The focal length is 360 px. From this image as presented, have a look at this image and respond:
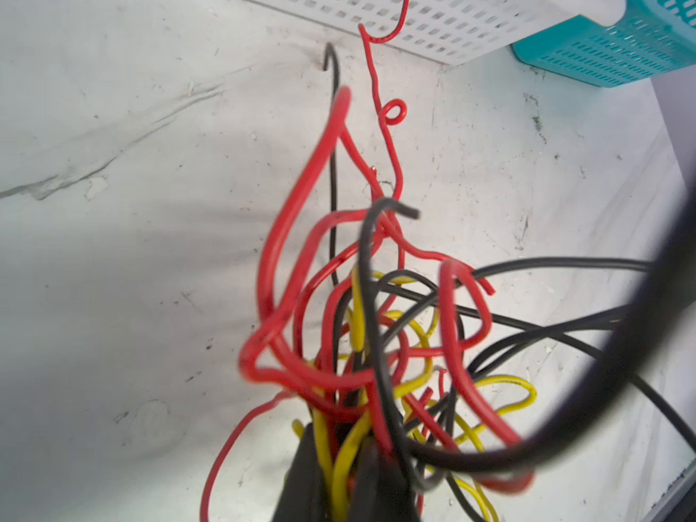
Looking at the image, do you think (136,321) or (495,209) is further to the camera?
(495,209)

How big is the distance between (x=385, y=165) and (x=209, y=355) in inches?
5.84

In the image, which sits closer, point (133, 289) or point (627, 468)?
point (133, 289)

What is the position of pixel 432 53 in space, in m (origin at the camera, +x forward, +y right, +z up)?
(0.255, 0.062, 0.143)

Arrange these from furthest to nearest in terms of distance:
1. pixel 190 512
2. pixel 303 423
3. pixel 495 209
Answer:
pixel 495 209 → pixel 303 423 → pixel 190 512

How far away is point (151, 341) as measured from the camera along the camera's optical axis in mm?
152

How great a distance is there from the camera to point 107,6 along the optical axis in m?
0.165

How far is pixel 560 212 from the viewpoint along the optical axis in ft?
1.080

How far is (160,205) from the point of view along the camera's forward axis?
0.162 metres

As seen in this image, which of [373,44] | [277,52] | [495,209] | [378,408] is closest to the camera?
[378,408]

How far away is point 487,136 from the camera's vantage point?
0.295m

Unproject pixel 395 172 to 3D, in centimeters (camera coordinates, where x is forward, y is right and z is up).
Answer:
(23.5, 3.2, 5.6)

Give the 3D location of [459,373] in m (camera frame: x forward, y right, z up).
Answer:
(0.081, 0.025, -0.023)

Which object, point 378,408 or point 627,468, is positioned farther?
point 627,468

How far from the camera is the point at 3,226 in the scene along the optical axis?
5.27 inches

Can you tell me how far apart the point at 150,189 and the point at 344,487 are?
0.471 feet

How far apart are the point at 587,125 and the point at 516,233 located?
20.3cm

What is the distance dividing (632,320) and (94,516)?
0.176 m

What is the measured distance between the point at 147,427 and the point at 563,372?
0.936 ft

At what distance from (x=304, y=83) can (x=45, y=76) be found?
4.86 inches

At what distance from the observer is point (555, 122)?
35.6 cm

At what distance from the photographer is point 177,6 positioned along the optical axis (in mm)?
181

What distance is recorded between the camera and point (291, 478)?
76 mm
